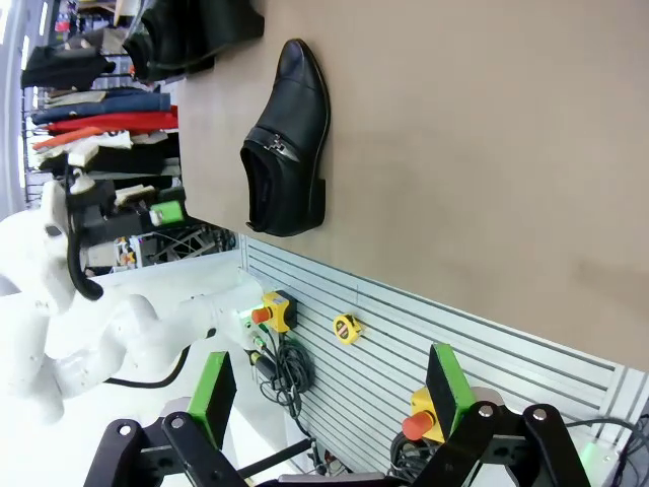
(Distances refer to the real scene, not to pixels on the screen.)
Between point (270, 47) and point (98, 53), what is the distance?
1.61 meters

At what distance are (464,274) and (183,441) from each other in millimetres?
319

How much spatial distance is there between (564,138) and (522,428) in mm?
246

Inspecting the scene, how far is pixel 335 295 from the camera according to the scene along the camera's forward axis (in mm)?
761

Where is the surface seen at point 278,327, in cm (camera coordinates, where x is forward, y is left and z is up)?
(87.0, 10.9, -18.3)

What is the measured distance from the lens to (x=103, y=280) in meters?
1.73

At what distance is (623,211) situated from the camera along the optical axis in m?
0.21

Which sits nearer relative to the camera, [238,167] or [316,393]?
[238,167]

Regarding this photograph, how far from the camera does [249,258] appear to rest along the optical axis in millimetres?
1057

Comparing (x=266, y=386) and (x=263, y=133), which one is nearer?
(x=263, y=133)

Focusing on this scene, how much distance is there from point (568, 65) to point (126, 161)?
1.82 meters

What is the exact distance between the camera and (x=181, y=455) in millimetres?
81

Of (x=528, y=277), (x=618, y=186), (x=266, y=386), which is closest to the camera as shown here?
(x=618, y=186)

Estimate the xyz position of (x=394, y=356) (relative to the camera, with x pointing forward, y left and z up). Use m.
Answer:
(0.647, -0.130, -0.193)

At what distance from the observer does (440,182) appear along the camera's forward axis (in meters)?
0.35

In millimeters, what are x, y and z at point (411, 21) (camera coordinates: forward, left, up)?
(331, -92, 242)

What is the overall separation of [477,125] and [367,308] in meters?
0.45

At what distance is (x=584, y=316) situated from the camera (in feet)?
0.83

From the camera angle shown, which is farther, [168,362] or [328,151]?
[168,362]

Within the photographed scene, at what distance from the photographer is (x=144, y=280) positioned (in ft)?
6.00

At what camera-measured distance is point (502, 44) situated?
0.860 feet

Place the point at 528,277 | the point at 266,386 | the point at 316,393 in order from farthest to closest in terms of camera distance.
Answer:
the point at 266,386 > the point at 316,393 > the point at 528,277

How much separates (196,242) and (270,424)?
9.071ft
